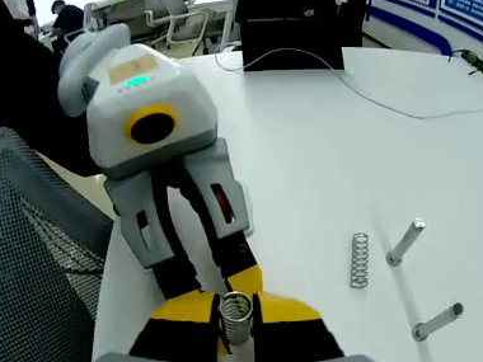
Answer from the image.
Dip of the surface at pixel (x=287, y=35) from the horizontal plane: 69°
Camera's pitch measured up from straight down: 45°
